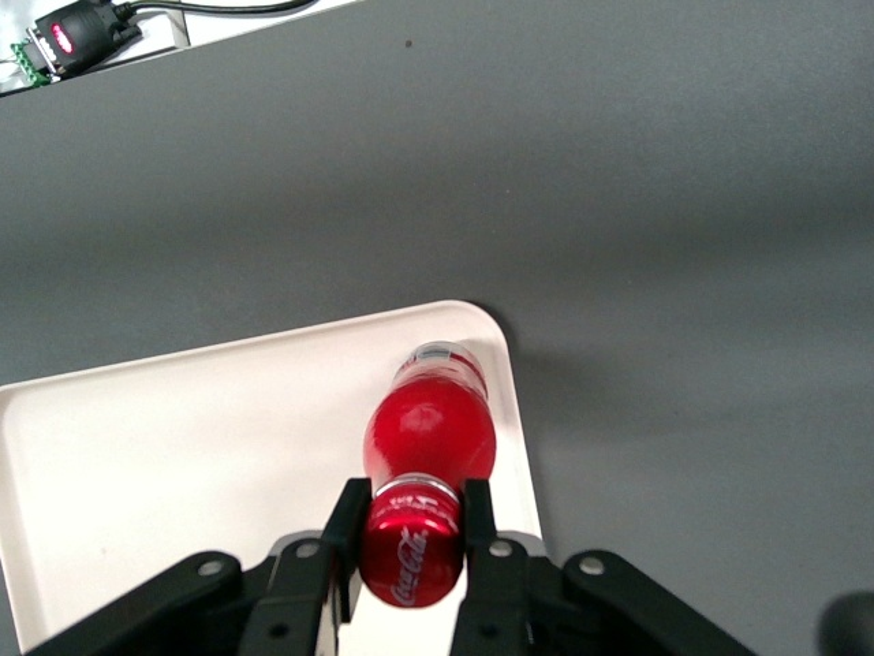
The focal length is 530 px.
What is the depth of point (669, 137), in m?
0.305
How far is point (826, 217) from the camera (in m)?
0.299
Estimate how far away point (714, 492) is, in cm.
31.4
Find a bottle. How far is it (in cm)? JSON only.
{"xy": [429, 436], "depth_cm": 16.4}
